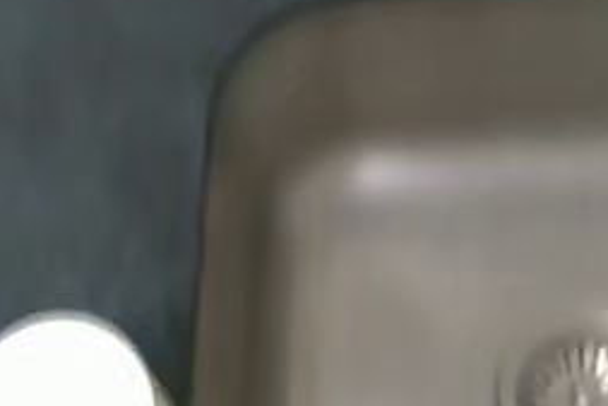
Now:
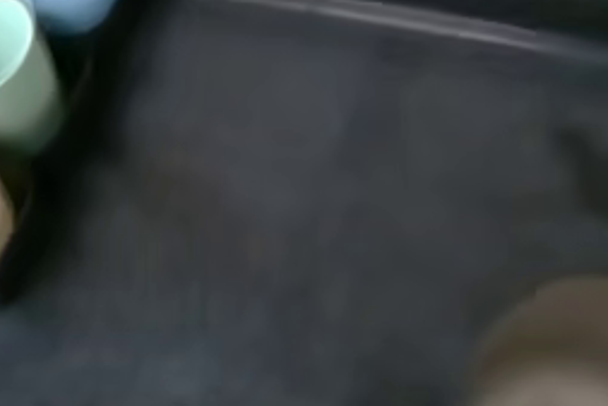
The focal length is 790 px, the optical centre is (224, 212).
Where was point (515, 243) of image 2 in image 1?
[224, 5]
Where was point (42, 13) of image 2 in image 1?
out of view
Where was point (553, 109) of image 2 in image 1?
out of view
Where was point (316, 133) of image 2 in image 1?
out of view
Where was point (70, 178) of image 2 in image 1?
out of view
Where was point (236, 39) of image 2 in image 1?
out of view
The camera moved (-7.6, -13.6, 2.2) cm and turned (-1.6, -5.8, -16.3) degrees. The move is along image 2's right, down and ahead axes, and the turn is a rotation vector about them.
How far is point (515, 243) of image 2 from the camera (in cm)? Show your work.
Same point in image 1: (224, 5)
Lens distortion: small
With the camera's turn undone = (224, 5) rotated by (1.6, 5.8, 16.3) degrees = (366, -1)
Parallax in y = -1 - 243 = -244 px
Pixels from centre = -1 - 212 = -213 px
Depth = (focal length · move down - pixels from centre · move ahead) / parallax = (790 · (-13.6) - (-213) · 2.2) / (-244) = (-10744 - (-468.6)) / (-244) = -10275.4 / (-244) = 42.1 cm
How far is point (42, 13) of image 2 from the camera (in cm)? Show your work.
Same point in image 1: out of view, so can't triangulate
Depth by eye ≈ 46.9 cm
